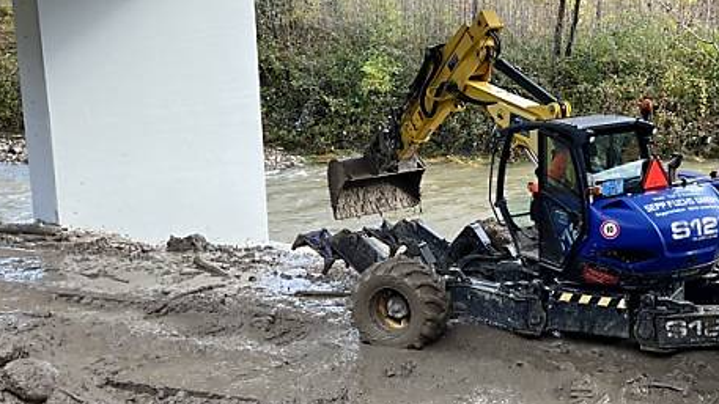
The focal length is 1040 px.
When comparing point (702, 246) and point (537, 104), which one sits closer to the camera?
point (702, 246)

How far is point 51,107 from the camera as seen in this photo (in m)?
15.9

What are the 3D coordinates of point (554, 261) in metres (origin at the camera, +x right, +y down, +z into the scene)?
(1.70, 0.53, 9.00)

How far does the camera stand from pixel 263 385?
9236 mm

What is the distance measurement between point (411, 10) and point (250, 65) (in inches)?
576

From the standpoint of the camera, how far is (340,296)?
1150cm

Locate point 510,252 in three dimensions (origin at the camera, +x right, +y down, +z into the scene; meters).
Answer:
(1.42, 0.47, 9.70)

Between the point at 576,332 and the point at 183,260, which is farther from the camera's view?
the point at 183,260

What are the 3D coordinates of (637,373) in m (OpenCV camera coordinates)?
(2.31, 1.43, 8.53)

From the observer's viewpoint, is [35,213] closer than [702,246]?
No

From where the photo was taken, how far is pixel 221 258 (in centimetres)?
1350

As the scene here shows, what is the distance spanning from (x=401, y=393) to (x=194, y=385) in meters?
1.81

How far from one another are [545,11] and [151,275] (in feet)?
67.3

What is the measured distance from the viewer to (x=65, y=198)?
53.6ft

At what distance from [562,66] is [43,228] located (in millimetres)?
17766

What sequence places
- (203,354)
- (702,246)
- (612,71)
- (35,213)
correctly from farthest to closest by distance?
(612,71)
(35,213)
(203,354)
(702,246)

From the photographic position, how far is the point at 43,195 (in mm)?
16605

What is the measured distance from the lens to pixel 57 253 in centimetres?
1421

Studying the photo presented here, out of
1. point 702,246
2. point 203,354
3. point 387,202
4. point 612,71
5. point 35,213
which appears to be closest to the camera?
point 702,246

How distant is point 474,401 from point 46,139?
9.82 m

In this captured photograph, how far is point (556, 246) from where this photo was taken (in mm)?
8942

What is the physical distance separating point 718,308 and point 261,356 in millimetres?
4153

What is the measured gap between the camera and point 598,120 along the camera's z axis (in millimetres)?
8890
